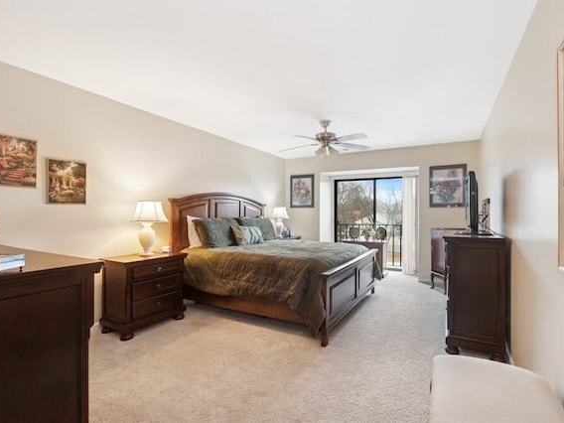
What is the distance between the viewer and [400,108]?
3.54 metres

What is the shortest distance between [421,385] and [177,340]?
2266 millimetres

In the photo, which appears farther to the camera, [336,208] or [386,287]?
[336,208]

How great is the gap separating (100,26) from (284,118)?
7.62 ft

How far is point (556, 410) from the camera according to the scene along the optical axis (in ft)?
3.46

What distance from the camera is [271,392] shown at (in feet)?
6.78

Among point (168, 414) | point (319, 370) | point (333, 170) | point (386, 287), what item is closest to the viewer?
point (168, 414)

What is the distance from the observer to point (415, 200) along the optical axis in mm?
5987

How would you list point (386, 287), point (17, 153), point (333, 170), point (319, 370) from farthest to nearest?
point (333, 170), point (386, 287), point (17, 153), point (319, 370)

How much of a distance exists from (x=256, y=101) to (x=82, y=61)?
167 cm

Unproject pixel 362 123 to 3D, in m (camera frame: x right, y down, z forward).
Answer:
(1.18, -1.27, 4.14)

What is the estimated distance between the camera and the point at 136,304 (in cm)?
312

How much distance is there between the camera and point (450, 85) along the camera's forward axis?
9.48ft

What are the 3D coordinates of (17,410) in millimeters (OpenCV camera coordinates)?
(-1096, 827, 1254)

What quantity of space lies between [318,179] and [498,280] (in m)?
4.50

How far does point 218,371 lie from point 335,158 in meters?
4.90

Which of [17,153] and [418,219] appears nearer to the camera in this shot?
[17,153]

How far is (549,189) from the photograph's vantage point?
1456 mm

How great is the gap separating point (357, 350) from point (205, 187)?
131 inches

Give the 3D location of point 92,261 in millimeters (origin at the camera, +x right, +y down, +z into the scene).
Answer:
(-925, 247, 1466)

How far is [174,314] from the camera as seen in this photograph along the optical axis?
349cm

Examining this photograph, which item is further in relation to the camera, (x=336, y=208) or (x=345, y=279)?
(x=336, y=208)

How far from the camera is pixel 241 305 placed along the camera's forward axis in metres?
3.47
